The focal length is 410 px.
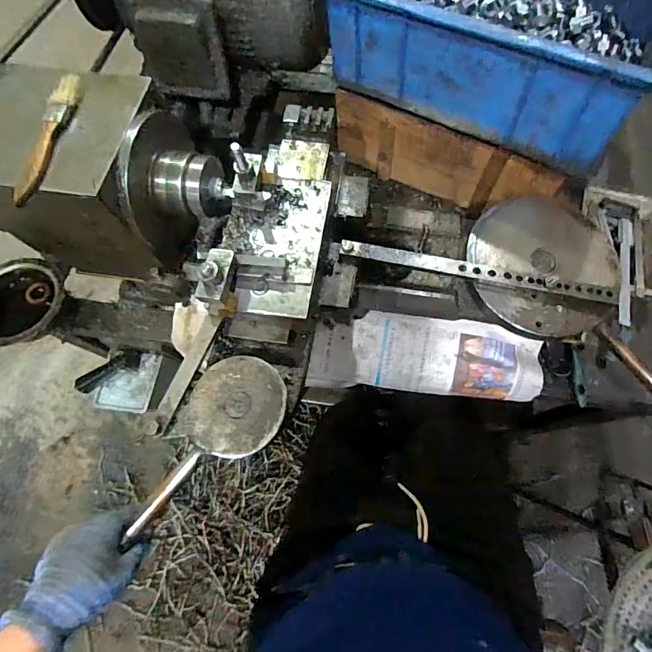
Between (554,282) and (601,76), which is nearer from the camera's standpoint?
(601,76)

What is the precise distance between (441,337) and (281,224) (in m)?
0.275

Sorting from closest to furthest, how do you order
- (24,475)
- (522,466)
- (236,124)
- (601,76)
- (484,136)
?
(601,76), (484,136), (236,124), (522,466), (24,475)

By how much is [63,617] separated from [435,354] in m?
0.463

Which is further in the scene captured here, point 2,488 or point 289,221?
point 2,488

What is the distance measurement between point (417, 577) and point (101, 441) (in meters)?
1.221

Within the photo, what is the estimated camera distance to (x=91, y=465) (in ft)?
4.459

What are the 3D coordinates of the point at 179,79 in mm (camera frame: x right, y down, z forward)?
(-219, -373, 606)

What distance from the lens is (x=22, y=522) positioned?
4.280 feet

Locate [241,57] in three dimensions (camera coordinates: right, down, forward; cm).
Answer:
(-13.2, -42.7, 62.6)

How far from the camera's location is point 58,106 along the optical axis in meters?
0.416

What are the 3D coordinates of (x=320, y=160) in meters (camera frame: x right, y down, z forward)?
(-0.006, -0.227, 0.545)

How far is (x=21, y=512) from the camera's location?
1314 mm

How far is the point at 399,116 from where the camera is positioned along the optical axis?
57.1 centimetres

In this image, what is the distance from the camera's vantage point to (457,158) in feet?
1.939

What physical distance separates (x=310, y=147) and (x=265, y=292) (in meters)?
0.237

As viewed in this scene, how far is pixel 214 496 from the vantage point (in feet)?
3.955

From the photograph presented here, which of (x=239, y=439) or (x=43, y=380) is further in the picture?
(x=43, y=380)

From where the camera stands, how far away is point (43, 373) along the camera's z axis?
1.413 meters

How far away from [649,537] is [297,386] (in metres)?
0.540

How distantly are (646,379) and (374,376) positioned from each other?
13.18 inches

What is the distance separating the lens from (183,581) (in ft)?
3.937

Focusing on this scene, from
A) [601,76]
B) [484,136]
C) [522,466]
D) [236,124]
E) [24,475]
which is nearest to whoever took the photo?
[601,76]
